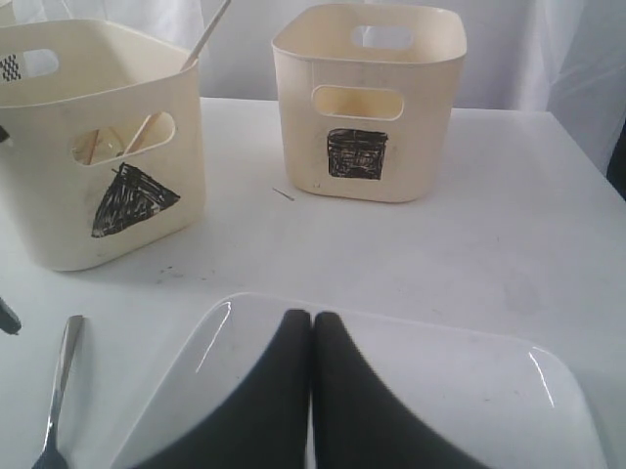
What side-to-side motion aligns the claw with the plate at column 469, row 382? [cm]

10.6 right

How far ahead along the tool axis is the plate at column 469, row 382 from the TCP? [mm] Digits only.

156

